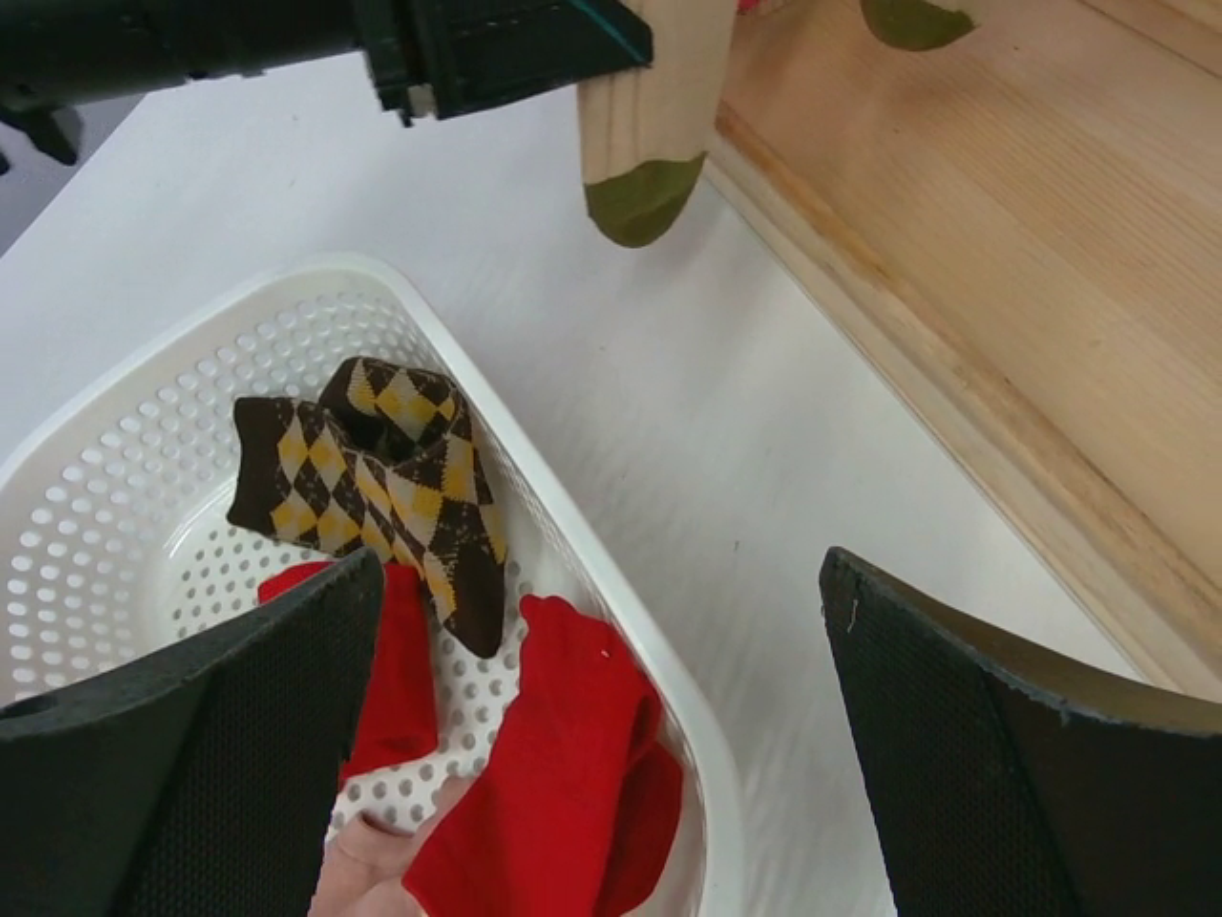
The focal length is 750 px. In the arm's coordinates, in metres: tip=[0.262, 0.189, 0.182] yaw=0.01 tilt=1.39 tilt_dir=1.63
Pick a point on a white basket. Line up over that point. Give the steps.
White basket: pixel (125, 558)
Spot straight below the gripper: (679, 667)
Gap right in the picture ≈ -0.300 m
Gap up in the picture ≈ 0.092 m
Picture right, in the arm's axes = (cos(yaw), sin(yaw)) = (cos(0.01), sin(0.01)) = (1.000, 0.010)
Picture up, in the arm's axes = (-sin(yaw), cos(yaw)) = (-0.010, 1.000)
Move = gap right · picture right + gap up · picture up = -0.300 · (1.000, 0.010) + 0.092 · (-0.010, 1.000) = (-0.301, 0.089) m
New position = tip + move = (0.262, 0.189) + (-0.301, 0.089) = (-0.039, 0.278) m
Distance to move = √((-0.301)² + 0.089²) = 0.314 m
Lined up to begin with (within 0.02 m)? 0.314 ≥ 0.02, so no
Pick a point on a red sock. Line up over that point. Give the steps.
Red sock: pixel (562, 831)
Spot straight below the gripper: (679, 667)
Gap right in the picture ≈ -0.045 m
Gap up in the picture ≈ -0.042 m
Picture right, in the arm's axes = (cos(yaw), sin(yaw)) = (cos(0.01), sin(0.01)) = (1.000, 0.010)
Picture up, in the arm's axes = (-sin(yaw), cos(yaw)) = (-0.010, 1.000)
Move = gap right · picture right + gap up · picture up = -0.045 · (1.000, 0.010) + (-0.042) · (-0.010, 1.000) = (-0.045, -0.042) m
New position = tip + move = (0.262, 0.189) + (-0.045, -0.042) = (0.217, 0.147) m
Distance to move = √((-0.045)² + (-0.042)²) = 0.062 m
Lined up to begin with (within 0.02 m)? 0.062 ≥ 0.02, so no
